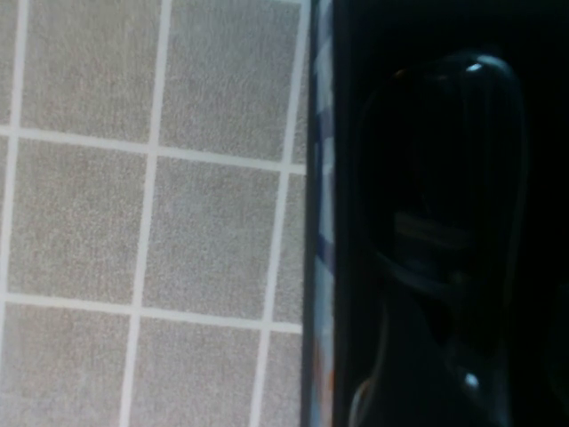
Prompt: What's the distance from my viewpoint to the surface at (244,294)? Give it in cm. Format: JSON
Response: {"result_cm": 17.7}

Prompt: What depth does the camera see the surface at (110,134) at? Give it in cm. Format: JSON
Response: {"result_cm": 17.2}

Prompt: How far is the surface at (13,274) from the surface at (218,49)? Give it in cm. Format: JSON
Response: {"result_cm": 9.7}

